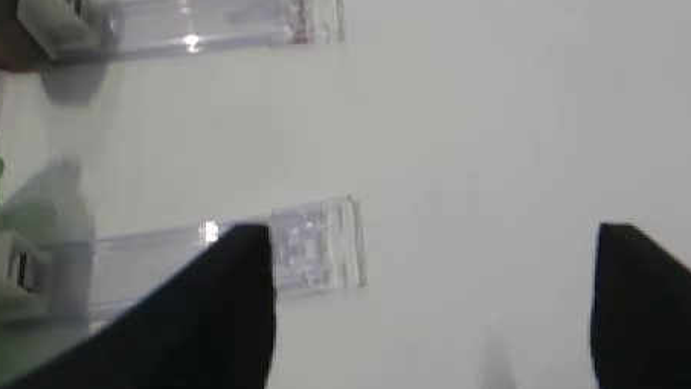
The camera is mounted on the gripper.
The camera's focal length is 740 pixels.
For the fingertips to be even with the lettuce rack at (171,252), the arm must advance 7 inches.
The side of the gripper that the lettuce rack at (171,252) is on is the left.
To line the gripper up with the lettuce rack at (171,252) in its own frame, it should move 4 inches to the left and 4 inches down.
